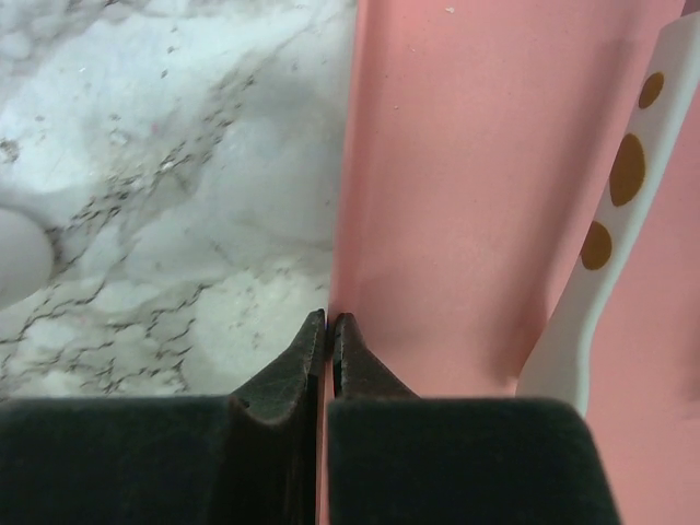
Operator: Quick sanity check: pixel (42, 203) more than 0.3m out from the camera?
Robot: No
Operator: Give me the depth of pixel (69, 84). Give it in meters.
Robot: 0.141m
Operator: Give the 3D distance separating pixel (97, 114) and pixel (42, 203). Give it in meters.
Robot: 0.042m
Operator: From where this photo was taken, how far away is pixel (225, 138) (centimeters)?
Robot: 14.3cm
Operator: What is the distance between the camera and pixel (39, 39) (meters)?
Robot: 0.137m
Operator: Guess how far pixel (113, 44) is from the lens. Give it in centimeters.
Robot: 13.6cm
